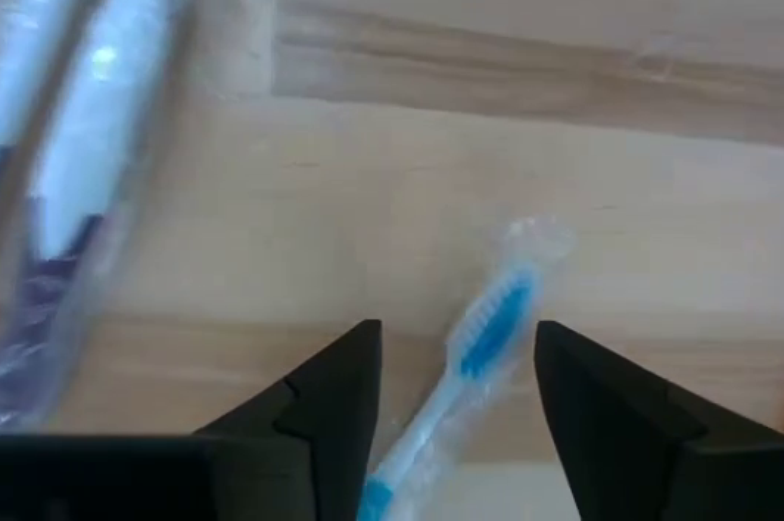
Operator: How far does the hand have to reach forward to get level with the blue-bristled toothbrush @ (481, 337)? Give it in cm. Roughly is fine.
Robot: 1 cm
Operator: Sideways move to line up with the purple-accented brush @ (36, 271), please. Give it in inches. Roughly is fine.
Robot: Left by 4 in
